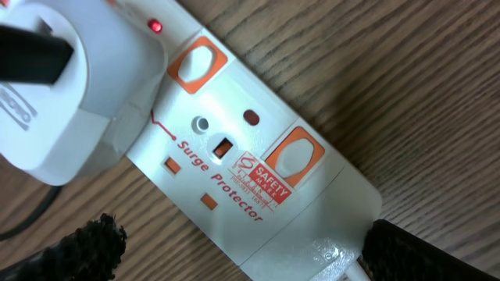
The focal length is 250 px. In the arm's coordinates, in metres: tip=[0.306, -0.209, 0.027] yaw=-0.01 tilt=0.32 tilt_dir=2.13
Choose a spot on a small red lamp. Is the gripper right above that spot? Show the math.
Small red lamp: at (156, 25)
Spot straight below the gripper: (251, 220)
Offset right in the image ≈ -0.041 m
Offset up in the image ≈ 0.079 m
Image right, in the arm's axes = (cos(yaw), sin(yaw)) = (cos(-0.01), sin(-0.01)) = (1.000, -0.010)
Image up, in the arm's axes = (-sin(yaw), cos(yaw)) = (0.010, 1.000)
Move = offset right × image right + offset up × image up = -0.041 × (1.000, -0.010) + 0.079 × (0.010, 1.000) = (-0.040, 0.079) m
Target = tip + move = (0.306, -0.209) + (-0.040, 0.079) = (0.266, -0.130) m
Length of the move = √((-0.040)² + 0.079²) = 0.089 m
Lined up (within 0.02 m)? 0.089 ≥ 0.02, so no
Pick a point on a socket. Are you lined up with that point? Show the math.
Socket: at (233, 187)
Spot straight below the gripper: (251, 220)
Offset right in the image ≈ -0.008 m
Offset up in the image ≈ 0.013 m
Image right, in the arm's axes = (cos(yaw), sin(yaw)) = (cos(-0.01), sin(-0.01)) = (1.000, -0.010)
Image up, in the arm's axes = (-sin(yaw), cos(yaw)) = (0.010, 1.000)
Move = offset right × image right + offset up × image up = -0.008 × (1.000, -0.010) + 0.013 × (0.010, 1.000) = (-0.008, 0.013) m
Target = tip + move = (0.306, -0.209) + (-0.008, 0.013) = (0.298, -0.196) m
Length of the move = √((-0.008)² + 0.013²) = 0.015 m
Lined up (within 0.02 m)? 0.015 < 0.02, so yes
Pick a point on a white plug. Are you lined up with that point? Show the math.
White plug: at (63, 93)
Spot straight below the gripper: (251, 220)
Offset right in the image ≈ -0.053 m
Offset up in the image ≈ 0.050 m
Image right, in the arm's axes = (cos(yaw), sin(yaw)) = (cos(-0.01), sin(-0.01)) = (1.000, -0.010)
Image up, in the arm's axes = (-sin(yaw), cos(yaw)) = (0.010, 1.000)
Move = offset right × image right + offset up × image up = -0.053 × (1.000, -0.010) + 0.050 × (0.010, 1.000) = (-0.052, 0.051) m
Target = tip + move = (0.306, -0.209) + (-0.052, 0.051) = (0.254, -0.158) m
Length of the move = √((-0.052)² + 0.051²) = 0.073 m
Lined up (within 0.02 m)? 0.073 ≥ 0.02, so no
